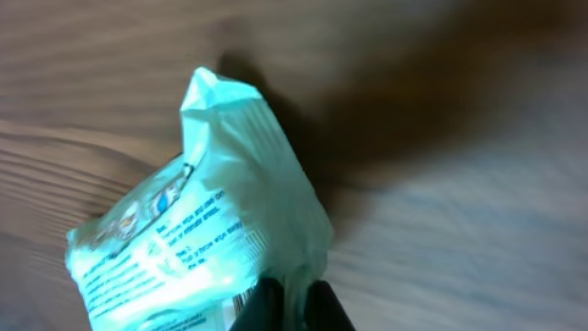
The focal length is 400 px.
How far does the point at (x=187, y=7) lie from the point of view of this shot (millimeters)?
101
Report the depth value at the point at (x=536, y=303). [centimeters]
10.6
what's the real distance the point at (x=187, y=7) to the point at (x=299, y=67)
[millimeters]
33
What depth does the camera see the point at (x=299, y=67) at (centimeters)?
9.7
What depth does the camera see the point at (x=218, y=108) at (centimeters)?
9.9
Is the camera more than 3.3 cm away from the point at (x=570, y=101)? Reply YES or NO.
YES
